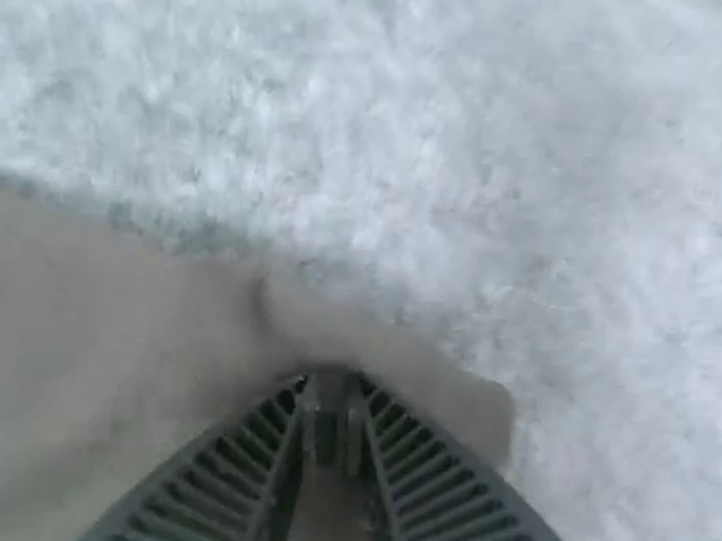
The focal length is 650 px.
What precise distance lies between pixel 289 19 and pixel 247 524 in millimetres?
99

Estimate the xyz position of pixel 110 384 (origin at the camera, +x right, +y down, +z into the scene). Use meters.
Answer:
(-0.046, 0.021, 0.120)

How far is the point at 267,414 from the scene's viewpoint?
11.9 centimetres

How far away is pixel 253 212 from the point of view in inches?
5.34

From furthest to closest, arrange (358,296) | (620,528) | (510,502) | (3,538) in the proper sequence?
1. (620,528)
2. (358,296)
3. (3,538)
4. (510,502)

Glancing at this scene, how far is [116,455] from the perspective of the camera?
121 mm

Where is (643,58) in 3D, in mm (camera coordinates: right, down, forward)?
(71, -53, 163)

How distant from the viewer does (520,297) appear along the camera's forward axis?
154mm

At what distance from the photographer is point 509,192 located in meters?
0.153

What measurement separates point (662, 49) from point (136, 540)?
16.1cm

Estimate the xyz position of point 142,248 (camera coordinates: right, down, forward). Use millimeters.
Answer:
(-41, -4, 123)

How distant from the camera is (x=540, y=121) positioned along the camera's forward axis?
0.155m

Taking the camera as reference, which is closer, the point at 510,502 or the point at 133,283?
the point at 510,502

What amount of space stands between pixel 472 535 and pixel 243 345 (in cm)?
5.7

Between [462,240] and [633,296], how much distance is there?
5.0cm

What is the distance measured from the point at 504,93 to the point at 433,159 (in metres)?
0.024

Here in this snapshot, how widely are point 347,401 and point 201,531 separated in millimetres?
41

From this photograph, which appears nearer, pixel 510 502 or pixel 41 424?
pixel 510 502

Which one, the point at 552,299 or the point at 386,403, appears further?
the point at 552,299

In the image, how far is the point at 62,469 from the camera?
0.118m

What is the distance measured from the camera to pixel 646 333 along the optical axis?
0.540 feet

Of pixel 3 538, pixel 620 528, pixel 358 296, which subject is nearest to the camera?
pixel 3 538

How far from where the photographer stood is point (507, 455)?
0.468ft
